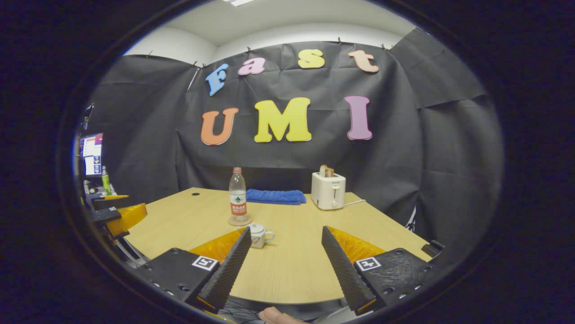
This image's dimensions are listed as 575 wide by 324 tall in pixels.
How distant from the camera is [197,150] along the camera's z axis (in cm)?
92.0

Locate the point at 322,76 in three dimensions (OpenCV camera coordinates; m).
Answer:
(0.235, -0.697, 0.793)

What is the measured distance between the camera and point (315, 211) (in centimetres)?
62.1

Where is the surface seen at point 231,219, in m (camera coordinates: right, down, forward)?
(-0.228, 0.243, 0.502)

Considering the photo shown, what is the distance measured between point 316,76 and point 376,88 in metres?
0.416

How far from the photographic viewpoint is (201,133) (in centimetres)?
93.1

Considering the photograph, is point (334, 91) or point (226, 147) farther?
point (226, 147)

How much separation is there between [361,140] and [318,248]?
688 mm

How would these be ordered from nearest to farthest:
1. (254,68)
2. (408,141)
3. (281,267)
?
(281,267) → (408,141) → (254,68)

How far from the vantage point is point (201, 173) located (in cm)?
94.8

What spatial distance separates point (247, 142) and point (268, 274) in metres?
0.833

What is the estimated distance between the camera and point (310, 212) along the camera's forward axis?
2.019 feet

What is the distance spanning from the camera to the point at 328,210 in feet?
2.050

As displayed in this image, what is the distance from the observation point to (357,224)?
18.11 inches

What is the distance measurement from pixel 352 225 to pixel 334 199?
176mm

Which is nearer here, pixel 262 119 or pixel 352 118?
pixel 352 118

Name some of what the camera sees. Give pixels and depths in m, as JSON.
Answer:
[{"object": "teapot", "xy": [258, 235], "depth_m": 0.328}, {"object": "bottle", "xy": [238, 198], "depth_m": 0.472}]

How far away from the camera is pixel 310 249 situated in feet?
1.109
